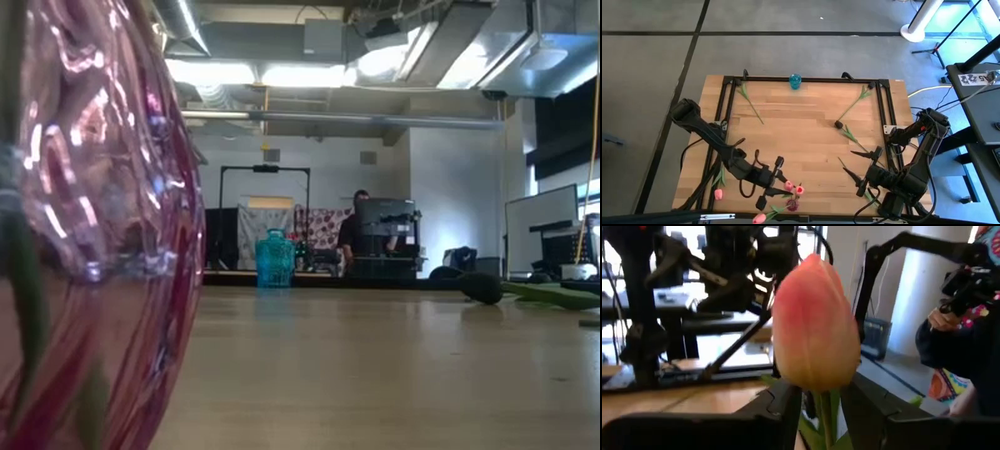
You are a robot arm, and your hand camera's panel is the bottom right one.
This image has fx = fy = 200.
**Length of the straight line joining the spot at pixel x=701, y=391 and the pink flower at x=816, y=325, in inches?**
23.0

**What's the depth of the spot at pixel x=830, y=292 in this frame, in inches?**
3.1

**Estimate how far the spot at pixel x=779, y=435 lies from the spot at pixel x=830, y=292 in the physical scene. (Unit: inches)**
2.1

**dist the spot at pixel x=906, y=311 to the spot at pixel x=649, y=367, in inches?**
137.4

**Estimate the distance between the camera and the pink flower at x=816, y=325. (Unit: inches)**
3.0

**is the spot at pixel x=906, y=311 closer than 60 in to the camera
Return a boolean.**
false

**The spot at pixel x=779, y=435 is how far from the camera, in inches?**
2.1

